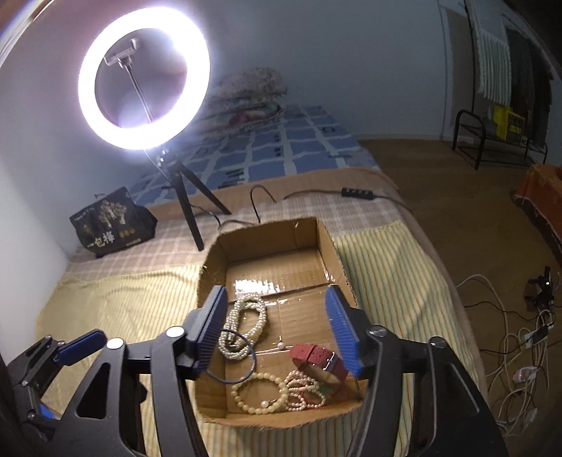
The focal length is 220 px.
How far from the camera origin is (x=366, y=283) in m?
0.281

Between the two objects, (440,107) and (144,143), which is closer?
(144,143)

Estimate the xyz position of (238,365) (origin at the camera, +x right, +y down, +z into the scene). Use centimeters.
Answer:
(-4.7, 16.1, 22.8)

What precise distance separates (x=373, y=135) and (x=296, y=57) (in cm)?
84.7

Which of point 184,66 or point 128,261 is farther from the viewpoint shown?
point 128,261

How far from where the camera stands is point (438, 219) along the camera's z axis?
2.563 feet

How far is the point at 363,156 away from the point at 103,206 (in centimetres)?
73.1

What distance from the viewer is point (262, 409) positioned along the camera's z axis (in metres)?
0.180

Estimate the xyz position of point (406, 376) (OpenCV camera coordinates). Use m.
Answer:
(0.154, 0.168, 0.179)

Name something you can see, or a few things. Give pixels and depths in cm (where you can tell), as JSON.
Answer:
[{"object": "red-strapped watch", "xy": [316, 357], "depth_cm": 17.0}, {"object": "open cardboard box", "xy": [330, 246], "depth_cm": 27.4}, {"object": "small pearl bracelet", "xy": [304, 388]}, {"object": "black printed bag", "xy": [109, 221], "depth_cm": 41.5}, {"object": "cream bead bracelet", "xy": [258, 392]}, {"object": "inline switch", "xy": [358, 193], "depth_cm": 42.6}]

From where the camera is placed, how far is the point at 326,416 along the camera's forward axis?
0.132 m

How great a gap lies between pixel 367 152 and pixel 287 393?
67.6 centimetres

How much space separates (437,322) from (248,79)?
3.571 feet

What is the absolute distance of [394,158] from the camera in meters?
1.226

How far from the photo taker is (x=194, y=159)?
853 mm

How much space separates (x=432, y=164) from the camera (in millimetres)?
1108

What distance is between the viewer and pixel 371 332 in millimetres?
68

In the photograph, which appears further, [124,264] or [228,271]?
[124,264]
